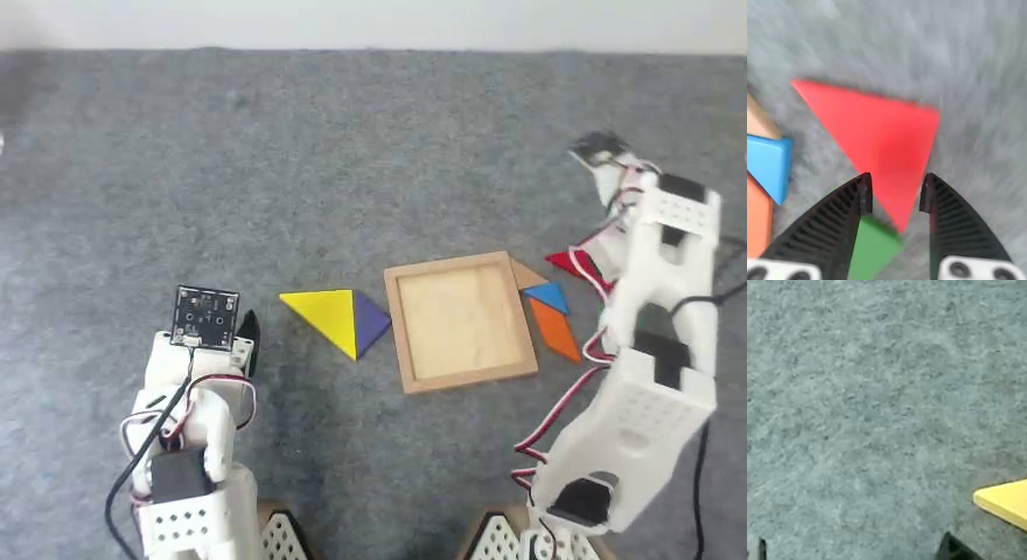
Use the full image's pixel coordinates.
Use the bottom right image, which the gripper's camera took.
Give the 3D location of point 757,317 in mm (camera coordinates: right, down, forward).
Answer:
(-60, -48, 262)

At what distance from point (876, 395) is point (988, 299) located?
0.06 metres

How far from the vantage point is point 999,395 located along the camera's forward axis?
0.22m

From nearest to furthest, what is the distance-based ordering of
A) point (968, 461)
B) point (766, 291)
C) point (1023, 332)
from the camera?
point (968, 461), point (1023, 332), point (766, 291)

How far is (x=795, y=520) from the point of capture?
20.0 centimetres

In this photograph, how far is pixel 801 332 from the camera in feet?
0.83

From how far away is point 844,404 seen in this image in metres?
0.23

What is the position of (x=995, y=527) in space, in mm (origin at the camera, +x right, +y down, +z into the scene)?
(35, 35, 187)

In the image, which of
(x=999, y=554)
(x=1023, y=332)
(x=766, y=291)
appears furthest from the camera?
(x=766, y=291)

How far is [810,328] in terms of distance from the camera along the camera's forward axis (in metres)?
0.25

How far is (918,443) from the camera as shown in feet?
0.69

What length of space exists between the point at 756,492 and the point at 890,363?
7.5 centimetres

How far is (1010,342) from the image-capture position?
0.23 metres

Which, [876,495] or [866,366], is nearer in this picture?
[876,495]

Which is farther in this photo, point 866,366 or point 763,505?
point 866,366

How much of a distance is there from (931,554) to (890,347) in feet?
0.30

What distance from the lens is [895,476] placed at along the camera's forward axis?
20.4 centimetres

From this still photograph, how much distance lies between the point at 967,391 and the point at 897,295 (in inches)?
2.41

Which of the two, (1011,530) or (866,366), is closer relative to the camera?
(1011,530)

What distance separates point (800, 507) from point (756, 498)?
18mm

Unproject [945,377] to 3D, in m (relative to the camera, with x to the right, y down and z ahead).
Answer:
(0.022, -0.016, 0.225)

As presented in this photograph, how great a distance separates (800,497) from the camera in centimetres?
20.5

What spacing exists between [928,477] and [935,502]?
10 millimetres
